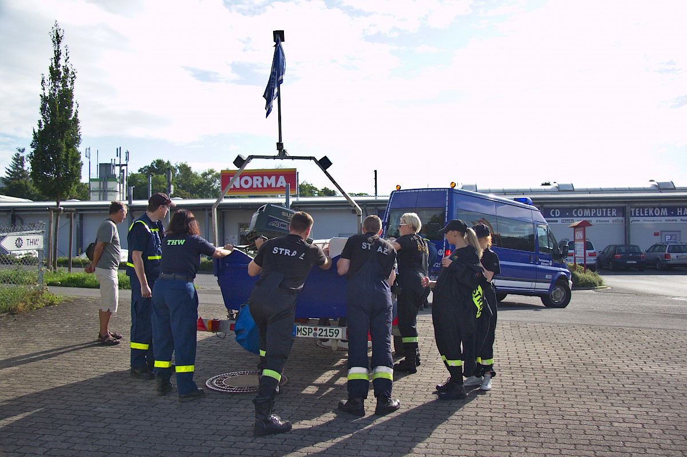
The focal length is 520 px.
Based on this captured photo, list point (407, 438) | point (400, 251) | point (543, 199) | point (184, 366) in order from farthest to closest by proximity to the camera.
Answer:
point (543, 199) → point (400, 251) → point (184, 366) → point (407, 438)

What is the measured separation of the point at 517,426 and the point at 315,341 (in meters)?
4.05

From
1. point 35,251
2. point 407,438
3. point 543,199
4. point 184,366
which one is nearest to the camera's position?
point 407,438

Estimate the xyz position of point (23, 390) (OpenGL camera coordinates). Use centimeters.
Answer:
(-331, -168, -541)

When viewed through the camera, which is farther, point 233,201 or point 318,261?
point 233,201

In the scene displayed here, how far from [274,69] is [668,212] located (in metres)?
31.5

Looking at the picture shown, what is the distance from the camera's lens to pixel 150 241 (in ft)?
19.2

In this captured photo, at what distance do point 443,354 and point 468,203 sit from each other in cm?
730

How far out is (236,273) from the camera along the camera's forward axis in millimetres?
6004

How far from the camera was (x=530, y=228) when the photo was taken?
43.8 ft

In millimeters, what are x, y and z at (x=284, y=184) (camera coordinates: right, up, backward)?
(-3916, 2941, -34875)

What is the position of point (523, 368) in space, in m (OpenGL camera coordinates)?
(2.26, -1.76, -6.57)

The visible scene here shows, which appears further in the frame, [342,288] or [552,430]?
[342,288]

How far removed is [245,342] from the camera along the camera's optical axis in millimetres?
5492

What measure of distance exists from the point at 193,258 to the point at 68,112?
1028cm

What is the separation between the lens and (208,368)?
638 cm

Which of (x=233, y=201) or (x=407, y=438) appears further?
(x=233, y=201)

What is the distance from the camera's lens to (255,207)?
30266mm

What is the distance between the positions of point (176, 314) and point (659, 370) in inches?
228

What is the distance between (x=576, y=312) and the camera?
12.1 m

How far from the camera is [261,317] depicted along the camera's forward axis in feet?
15.2

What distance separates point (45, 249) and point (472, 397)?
31.5 feet

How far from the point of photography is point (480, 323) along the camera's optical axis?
5.64 meters
